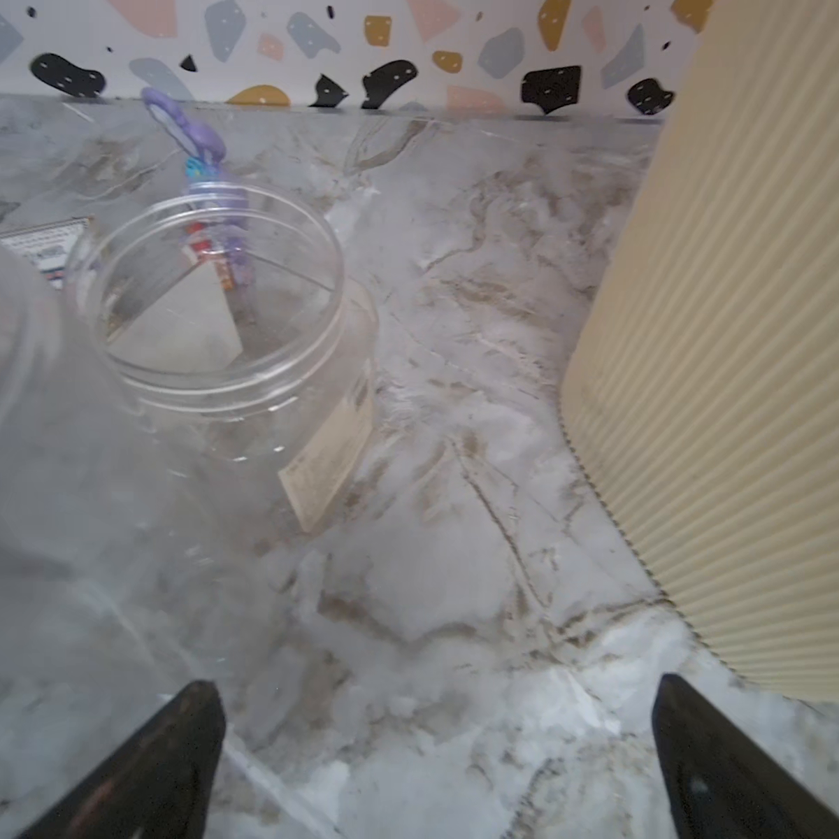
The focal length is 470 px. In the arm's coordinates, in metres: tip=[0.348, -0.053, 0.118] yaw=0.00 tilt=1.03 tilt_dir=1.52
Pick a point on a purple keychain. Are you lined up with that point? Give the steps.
Purple keychain: at (204, 145)
Going straight down, the gripper lands at: (417, 725)
Offset right in the picture ≈ -0.108 m
Offset up in the picture ≈ 0.219 m
Picture right, in the arm's axes = (cos(yaw), sin(yaw)) = (cos(0.00), sin(0.00)) = (1.000, 0.000)
Picture up, in the arm's axes = (-sin(yaw), cos(yaw)) = (0.000, 1.000)
Move = offset right × picture right + offset up × picture up = -0.108 × (1.000, 0.000) + 0.219 × (0.000, 1.000) = (-0.108, 0.219) m
New position = tip + move = (0.348, -0.053) + (-0.108, 0.219) = (0.240, 0.166) m
Distance to move = √((-0.108)² + 0.219²) = 0.244 m
Lined up (within 0.02 m)? 0.244 ≥ 0.02, so no
